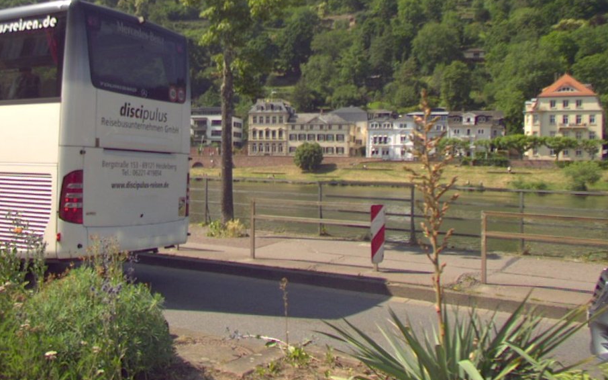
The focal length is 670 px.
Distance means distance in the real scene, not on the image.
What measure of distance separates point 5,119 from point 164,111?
1.94 m

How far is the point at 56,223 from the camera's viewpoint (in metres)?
7.15

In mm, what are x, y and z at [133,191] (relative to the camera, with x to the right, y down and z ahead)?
(-1978, 33, 7653)

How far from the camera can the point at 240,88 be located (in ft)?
43.4

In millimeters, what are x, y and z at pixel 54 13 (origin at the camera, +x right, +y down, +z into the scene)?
(-2767, -1925, 7056)

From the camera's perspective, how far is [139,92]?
7714 mm

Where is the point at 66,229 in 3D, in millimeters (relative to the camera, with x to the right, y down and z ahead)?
(-2579, 434, 7051)

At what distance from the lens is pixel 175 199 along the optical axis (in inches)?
334

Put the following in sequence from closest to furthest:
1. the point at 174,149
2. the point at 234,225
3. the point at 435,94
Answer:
1. the point at 435,94
2. the point at 174,149
3. the point at 234,225

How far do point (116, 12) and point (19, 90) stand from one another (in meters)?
1.95

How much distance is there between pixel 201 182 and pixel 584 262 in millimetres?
6319

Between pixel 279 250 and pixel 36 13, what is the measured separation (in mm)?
6192

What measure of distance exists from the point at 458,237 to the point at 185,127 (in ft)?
18.9

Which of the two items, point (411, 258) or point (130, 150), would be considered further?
point (411, 258)

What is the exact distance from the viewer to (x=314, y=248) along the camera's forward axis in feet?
40.2

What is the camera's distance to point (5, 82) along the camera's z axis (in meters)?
7.90

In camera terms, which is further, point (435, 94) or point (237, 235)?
point (237, 235)

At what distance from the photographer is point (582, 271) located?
10.9m

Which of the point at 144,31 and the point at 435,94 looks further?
the point at 144,31

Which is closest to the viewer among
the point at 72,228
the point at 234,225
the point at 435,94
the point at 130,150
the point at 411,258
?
the point at 435,94

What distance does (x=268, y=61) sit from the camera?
13266 mm

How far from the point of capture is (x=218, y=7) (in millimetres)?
12030

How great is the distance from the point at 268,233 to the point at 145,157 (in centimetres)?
650
